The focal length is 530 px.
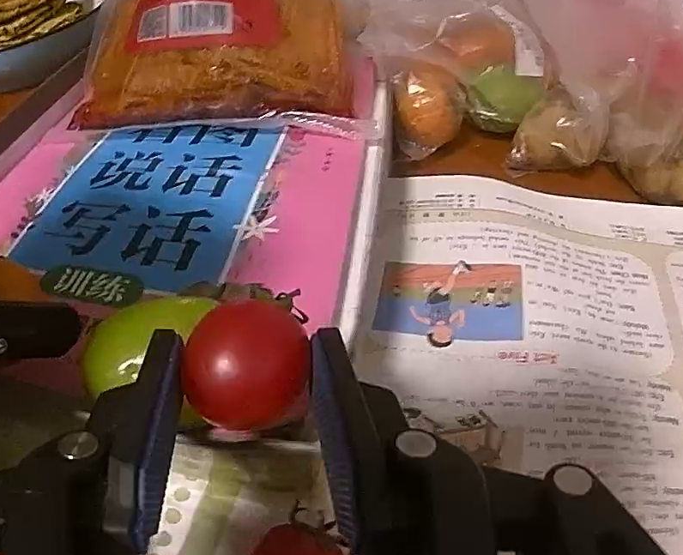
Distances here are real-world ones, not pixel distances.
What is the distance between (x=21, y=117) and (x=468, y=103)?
277 mm

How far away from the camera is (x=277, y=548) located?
127 mm

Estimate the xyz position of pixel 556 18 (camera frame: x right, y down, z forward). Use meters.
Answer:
(0.115, -0.125, 0.229)

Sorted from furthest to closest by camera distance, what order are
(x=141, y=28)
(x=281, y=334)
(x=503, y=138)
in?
1. (x=503, y=138)
2. (x=141, y=28)
3. (x=281, y=334)

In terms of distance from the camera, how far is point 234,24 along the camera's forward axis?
0.27 meters

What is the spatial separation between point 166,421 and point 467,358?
135mm

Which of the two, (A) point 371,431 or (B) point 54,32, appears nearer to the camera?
(A) point 371,431

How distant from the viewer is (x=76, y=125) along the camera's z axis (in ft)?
0.98

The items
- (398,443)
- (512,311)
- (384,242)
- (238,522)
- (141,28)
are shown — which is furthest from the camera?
(141,28)

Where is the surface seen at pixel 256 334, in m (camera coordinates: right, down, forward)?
(-0.018, 0.012, 0.109)

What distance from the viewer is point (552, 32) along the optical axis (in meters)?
0.24

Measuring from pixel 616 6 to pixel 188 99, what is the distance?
0.782ft

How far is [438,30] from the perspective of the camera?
0.26 m

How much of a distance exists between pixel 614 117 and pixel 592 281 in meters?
0.09

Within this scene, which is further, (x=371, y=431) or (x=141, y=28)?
(x=141, y=28)

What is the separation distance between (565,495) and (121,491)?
65 millimetres

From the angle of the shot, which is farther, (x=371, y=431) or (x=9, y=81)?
(x=9, y=81)

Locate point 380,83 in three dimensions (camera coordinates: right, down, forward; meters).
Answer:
(0.025, -0.110, 0.289)

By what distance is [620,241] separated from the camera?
24.4 centimetres

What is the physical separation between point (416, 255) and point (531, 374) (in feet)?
0.26

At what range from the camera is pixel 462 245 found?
0.781 ft

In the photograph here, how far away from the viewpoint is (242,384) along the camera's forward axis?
10.4cm

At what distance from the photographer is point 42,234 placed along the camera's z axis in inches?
9.08
